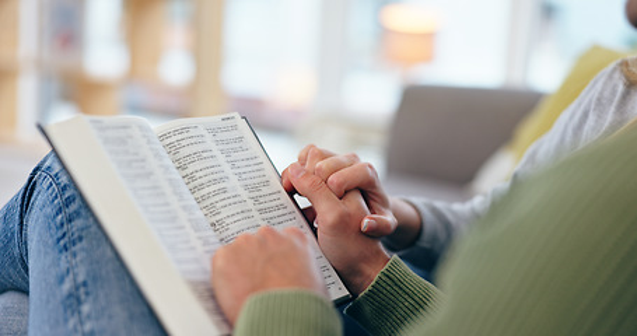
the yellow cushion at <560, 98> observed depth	182 cm
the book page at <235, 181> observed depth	119 cm
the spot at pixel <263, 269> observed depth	103 cm
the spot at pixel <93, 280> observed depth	104 cm
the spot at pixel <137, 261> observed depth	103 cm
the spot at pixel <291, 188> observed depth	124 cm
